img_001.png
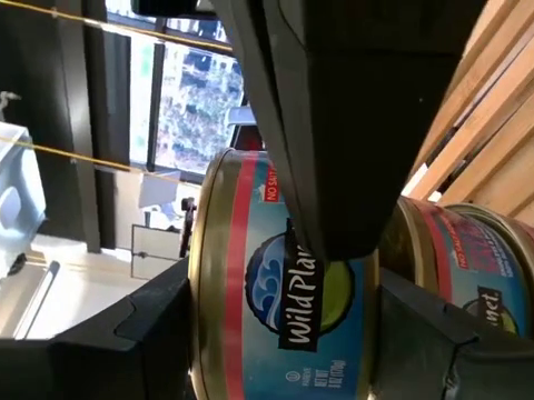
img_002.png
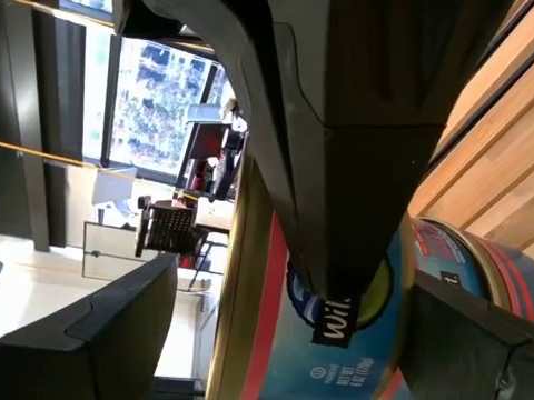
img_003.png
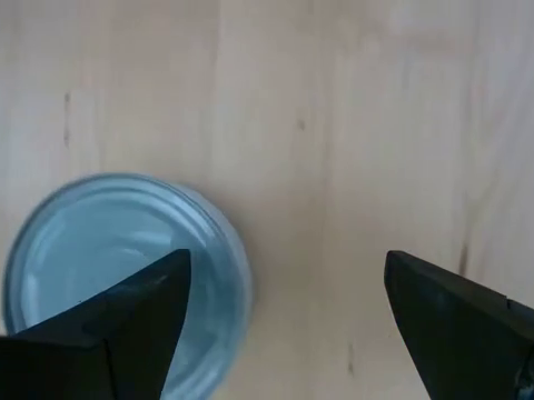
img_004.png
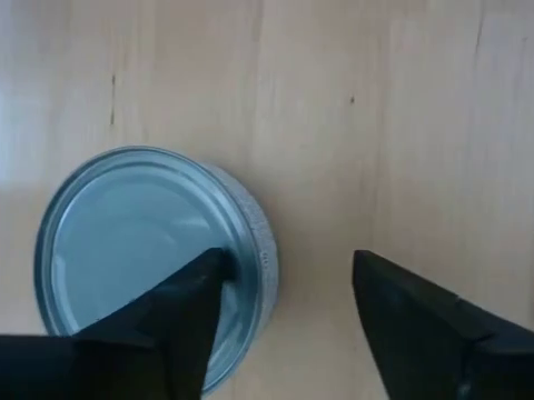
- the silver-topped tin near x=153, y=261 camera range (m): 0.11
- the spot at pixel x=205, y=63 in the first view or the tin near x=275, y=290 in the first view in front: tin near x=275, y=290 in the first view
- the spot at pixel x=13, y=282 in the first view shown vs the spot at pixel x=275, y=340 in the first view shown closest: spot at pixel x=275, y=340 in the first view shown
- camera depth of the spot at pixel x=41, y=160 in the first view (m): 3.65
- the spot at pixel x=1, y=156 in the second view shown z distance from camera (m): 3.40
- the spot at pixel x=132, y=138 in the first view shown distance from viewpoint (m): 3.56
